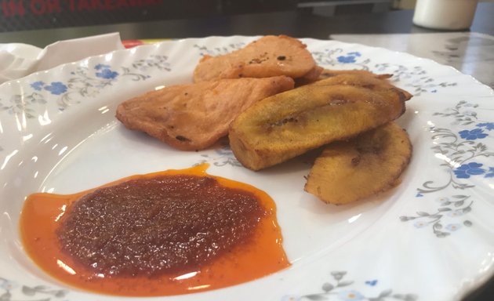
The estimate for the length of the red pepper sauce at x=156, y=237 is 102 mm.
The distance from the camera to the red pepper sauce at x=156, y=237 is 246 mm.
